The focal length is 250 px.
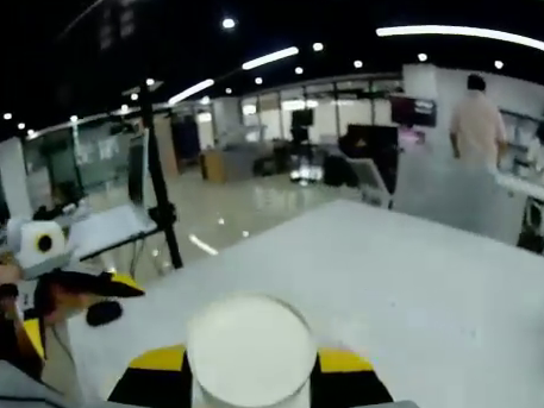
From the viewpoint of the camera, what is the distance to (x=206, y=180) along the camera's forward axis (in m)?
5.537

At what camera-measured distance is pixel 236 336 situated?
0.296 ft

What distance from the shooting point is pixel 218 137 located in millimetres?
5489

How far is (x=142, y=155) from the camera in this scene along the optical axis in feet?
1.829

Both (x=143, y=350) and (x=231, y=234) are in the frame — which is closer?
(x=143, y=350)

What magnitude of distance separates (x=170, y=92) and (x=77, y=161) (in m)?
2.730

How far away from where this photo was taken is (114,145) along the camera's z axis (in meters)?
4.937

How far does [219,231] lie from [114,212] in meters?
2.341

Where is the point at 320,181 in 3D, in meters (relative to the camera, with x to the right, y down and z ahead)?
(0.958, -0.454, 4.905)

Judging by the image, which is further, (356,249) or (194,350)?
(356,249)

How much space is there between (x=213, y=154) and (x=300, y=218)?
4501 mm

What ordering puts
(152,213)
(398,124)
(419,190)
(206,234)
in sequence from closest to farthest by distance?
(152,213)
(419,190)
(398,124)
(206,234)

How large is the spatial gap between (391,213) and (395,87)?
4.661m

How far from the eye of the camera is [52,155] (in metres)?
4.000

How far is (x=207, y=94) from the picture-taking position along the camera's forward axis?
18.673 feet

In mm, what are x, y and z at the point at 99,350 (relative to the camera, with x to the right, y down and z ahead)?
(-342, 283, 352)

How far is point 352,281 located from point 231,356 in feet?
1.793

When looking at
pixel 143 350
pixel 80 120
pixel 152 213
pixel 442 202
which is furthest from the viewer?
pixel 80 120

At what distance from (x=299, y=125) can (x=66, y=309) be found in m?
4.923

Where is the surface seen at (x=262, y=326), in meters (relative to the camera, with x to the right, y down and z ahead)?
(-0.003, 0.050, 0.095)

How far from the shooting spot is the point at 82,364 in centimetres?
30.7

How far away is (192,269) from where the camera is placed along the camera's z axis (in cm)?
66.5

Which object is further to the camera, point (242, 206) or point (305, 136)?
point (305, 136)
